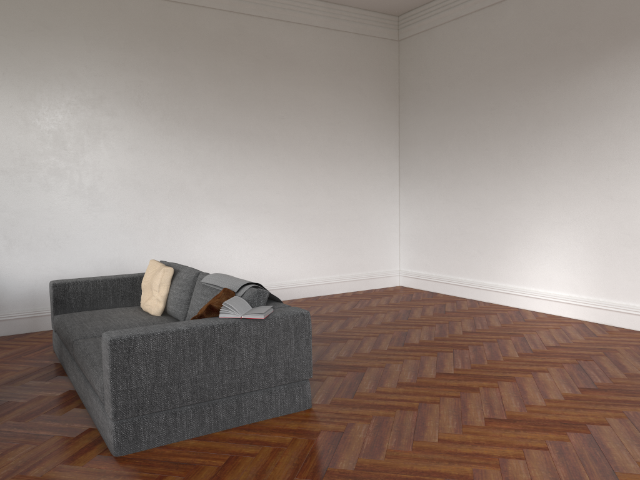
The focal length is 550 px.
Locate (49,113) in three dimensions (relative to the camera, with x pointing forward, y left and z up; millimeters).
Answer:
(5820, 2839, 1456)

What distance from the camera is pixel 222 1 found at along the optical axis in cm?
670

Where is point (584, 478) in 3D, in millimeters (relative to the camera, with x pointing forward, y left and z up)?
(2644, -1263, -1080)

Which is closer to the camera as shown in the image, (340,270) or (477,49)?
(477,49)

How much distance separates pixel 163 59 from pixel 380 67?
3.18 m

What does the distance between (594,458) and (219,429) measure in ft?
6.70

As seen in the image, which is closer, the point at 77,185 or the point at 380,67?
the point at 77,185

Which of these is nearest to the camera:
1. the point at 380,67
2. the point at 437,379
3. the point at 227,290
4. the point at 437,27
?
the point at 227,290

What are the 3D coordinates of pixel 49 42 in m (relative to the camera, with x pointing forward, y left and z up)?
(5.77, 2.82, 2.19)

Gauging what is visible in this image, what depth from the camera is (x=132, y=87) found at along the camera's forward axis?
20.5ft

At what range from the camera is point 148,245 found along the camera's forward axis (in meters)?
6.47

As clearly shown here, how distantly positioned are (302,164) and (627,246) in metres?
4.00

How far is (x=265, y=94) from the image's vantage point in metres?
7.12

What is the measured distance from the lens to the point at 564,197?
239 inches

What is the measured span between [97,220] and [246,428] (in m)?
3.77

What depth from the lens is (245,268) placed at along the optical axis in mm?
7144

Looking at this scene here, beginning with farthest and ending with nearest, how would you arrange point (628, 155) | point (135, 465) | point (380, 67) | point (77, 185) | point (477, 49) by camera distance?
point (380, 67), point (477, 49), point (77, 185), point (628, 155), point (135, 465)

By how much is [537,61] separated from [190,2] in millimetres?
4054

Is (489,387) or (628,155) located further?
(628,155)

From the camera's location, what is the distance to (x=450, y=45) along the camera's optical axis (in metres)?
7.34

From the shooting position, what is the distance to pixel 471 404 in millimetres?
3607

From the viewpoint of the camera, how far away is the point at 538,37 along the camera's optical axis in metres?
6.21

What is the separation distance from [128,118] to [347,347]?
3596 mm
